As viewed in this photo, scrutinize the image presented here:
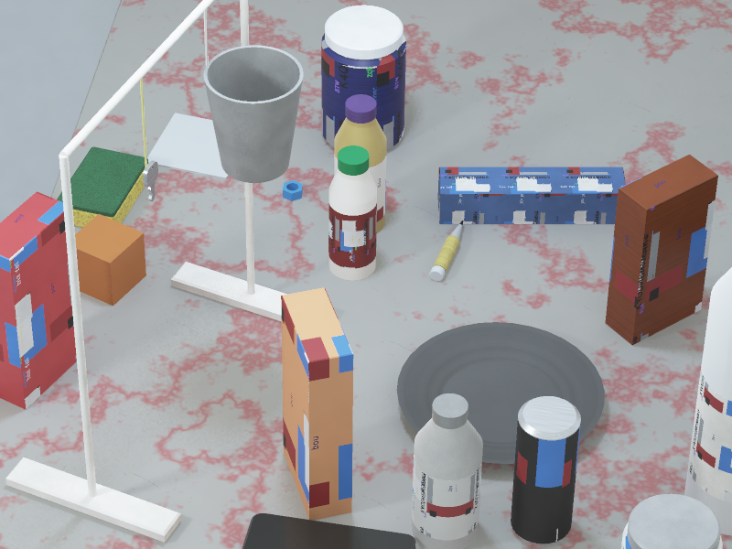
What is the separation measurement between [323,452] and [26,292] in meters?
0.31

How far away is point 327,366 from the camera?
2066 mm

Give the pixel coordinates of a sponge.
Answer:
(105, 185)

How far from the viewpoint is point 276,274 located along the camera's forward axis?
243.3 centimetres

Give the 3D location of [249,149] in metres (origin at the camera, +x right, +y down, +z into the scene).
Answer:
(-0.100, -0.107, 2.141)

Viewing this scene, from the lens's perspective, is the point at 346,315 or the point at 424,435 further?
the point at 346,315

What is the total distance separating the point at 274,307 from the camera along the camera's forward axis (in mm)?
2377

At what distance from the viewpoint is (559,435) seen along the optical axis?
2.07 metres

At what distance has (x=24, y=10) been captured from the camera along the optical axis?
13.854 feet

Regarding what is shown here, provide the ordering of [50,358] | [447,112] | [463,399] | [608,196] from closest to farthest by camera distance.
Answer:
[463,399] → [50,358] → [608,196] → [447,112]

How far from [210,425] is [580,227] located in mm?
459

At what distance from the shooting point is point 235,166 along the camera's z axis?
2162mm

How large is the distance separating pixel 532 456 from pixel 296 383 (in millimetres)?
209

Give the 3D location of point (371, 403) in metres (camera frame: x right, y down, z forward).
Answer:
(0.005, 0.119, 2.294)

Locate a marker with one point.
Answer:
(446, 254)

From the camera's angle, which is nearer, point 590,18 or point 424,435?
point 424,435

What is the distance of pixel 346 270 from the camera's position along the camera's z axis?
7.941ft

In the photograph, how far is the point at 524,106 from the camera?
104.25 inches

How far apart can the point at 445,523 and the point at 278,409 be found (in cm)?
23.4
